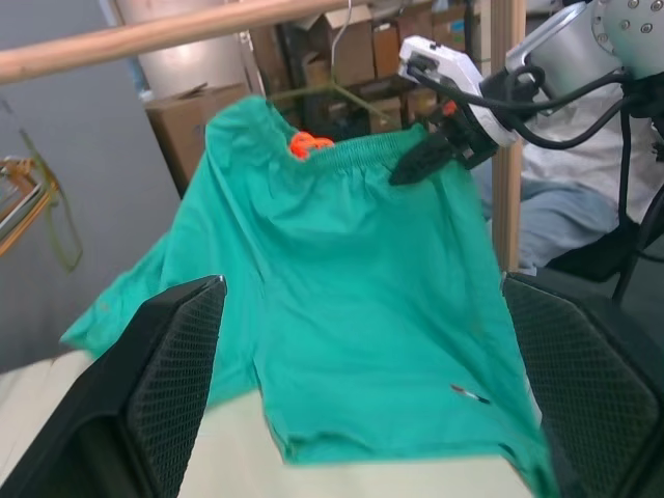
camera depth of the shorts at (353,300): 0.437m.
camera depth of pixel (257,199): 0.443m.
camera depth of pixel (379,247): 0.427m.
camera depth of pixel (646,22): 0.255m.
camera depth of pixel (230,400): 0.383m.
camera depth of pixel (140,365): 0.063m.
